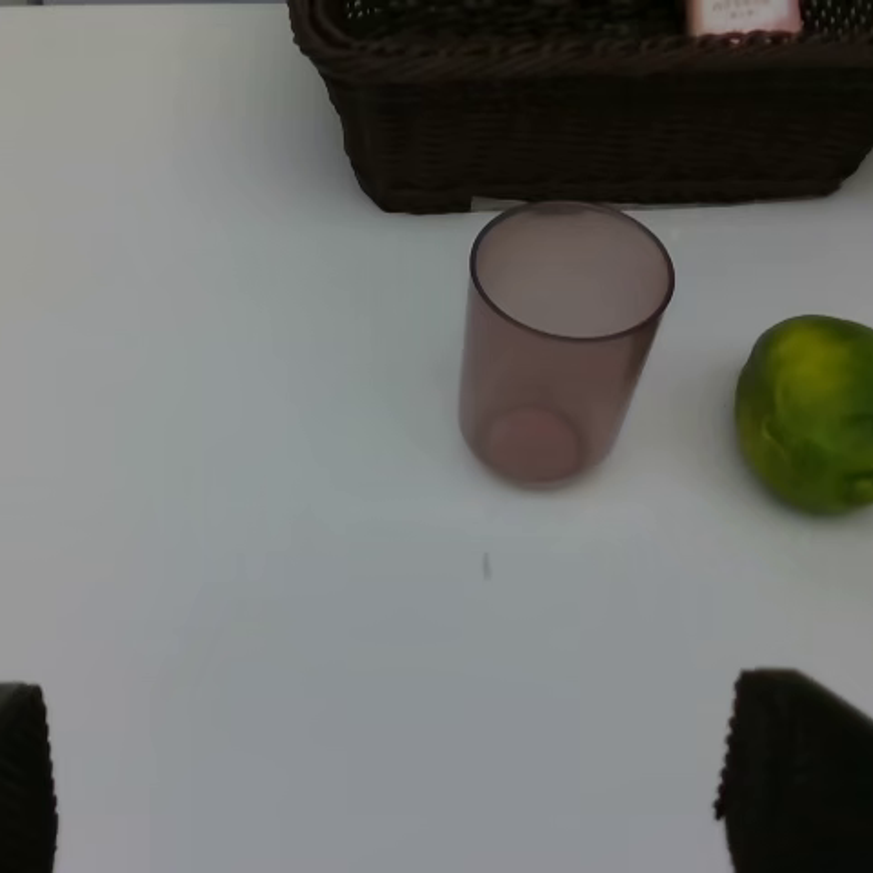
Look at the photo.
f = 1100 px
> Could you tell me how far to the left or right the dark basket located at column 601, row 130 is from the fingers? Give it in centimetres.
right: 10.6 centimetres
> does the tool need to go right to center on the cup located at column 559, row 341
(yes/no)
yes
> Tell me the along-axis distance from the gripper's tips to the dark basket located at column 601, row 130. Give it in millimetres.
approximately 397 millimetres
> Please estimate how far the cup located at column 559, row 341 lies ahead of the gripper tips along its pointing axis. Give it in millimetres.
approximately 237 millimetres
